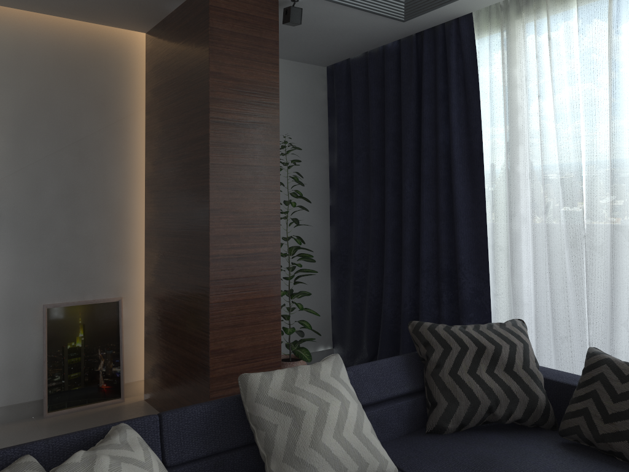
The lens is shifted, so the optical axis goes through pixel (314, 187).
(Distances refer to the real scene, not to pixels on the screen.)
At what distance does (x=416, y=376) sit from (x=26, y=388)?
98.3 inches

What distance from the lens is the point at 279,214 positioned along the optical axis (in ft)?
10.5

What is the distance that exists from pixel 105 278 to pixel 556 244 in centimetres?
291

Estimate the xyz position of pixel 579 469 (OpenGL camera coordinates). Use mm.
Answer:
(947, -1006, -1939)

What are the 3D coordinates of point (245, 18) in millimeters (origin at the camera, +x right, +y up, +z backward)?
(-399, 973, -3129)

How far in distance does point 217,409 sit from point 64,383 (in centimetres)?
211

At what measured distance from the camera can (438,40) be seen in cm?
377

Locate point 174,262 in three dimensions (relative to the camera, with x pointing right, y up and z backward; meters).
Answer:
(-0.86, -0.46, -3.33)

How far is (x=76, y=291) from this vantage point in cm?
361

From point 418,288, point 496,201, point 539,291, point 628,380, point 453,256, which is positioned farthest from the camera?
point 418,288

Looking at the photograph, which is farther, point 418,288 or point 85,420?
point 418,288

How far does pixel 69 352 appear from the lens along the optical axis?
354 centimetres

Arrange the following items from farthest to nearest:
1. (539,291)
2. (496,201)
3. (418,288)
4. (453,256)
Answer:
(418,288), (453,256), (496,201), (539,291)

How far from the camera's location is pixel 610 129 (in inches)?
112

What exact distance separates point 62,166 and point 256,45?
5.11 ft

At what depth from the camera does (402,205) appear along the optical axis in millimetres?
4097

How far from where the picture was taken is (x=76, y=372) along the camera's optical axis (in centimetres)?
354

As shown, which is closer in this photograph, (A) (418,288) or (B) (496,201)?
(B) (496,201)

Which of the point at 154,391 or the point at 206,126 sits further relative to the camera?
the point at 154,391

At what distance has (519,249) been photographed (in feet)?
10.9

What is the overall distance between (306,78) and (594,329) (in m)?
2.89

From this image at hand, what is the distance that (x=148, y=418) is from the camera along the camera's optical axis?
5.76 ft

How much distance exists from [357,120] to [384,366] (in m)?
2.41
